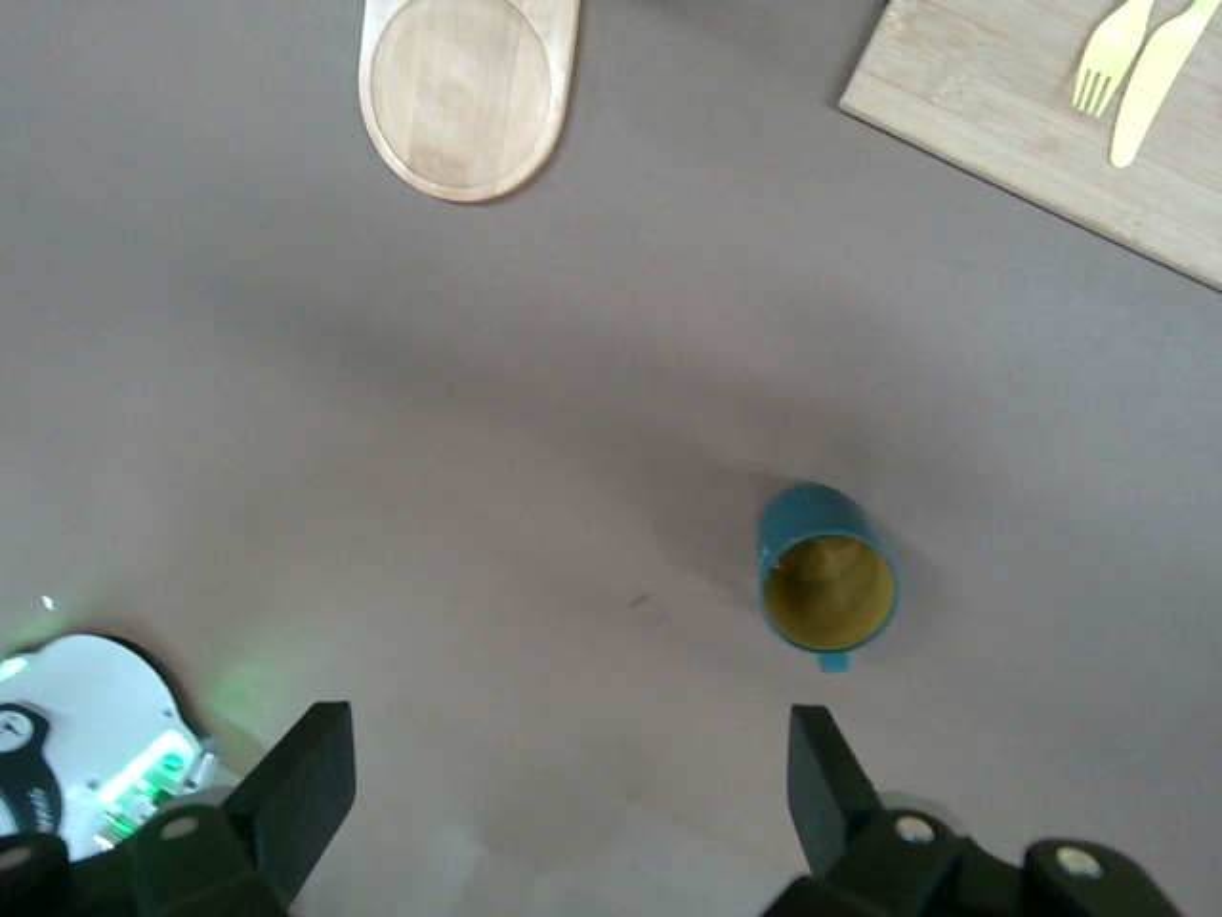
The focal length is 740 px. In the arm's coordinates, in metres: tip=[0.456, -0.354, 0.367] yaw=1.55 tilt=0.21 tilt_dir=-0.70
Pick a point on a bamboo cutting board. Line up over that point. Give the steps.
Bamboo cutting board: at (464, 77)
Spot straight below the gripper: (671, 424)
Gap right in the image ≈ -0.132 m
Gap up in the image ≈ 0.229 m
Image right, in the arm's axes = (cos(yaw), sin(yaw)) = (cos(1.55), sin(1.55)) = (0.021, 1.000)
Image up, in the arm's axes = (-sin(yaw), cos(yaw)) = (-1.000, 0.021)
Move = gap right · image right + gap up · image up = -0.132 · (0.021, 1.000) + 0.229 · (-1.000, 0.021) = (-0.232, -0.127) m
Target = tip + move = (0.456, -0.354) + (-0.232, -0.127) = (0.224, -0.481) m
Length of the move = √((-0.232)² + (-0.127)²) = 0.264 m
Lined up before the move (within 0.02 m)? 0.264 ≥ 0.02, so no
